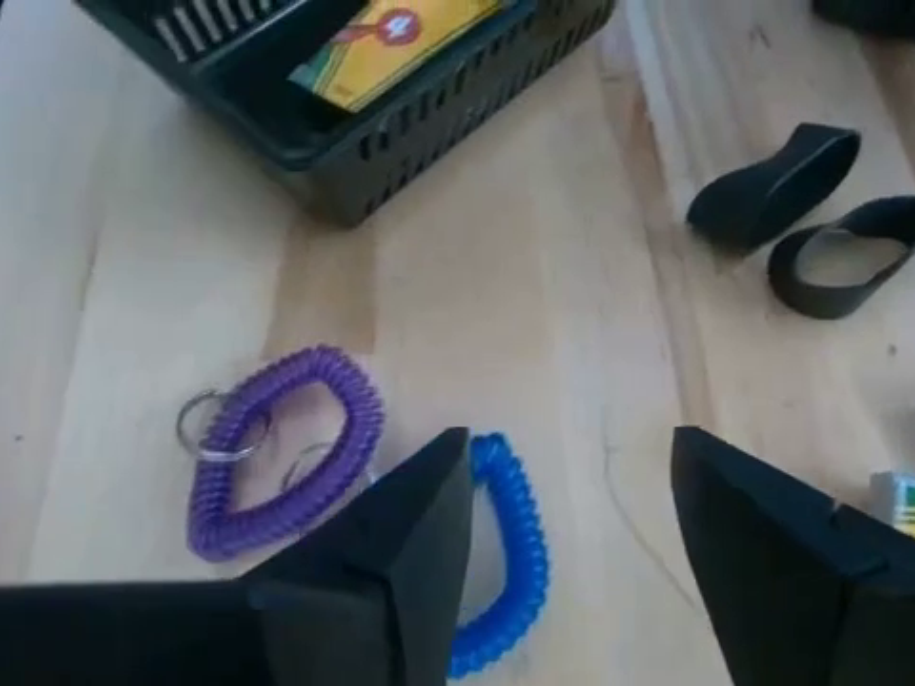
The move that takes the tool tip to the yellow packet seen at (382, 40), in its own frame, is 0.06m to the left, 0.08m up and 0.12m forward.
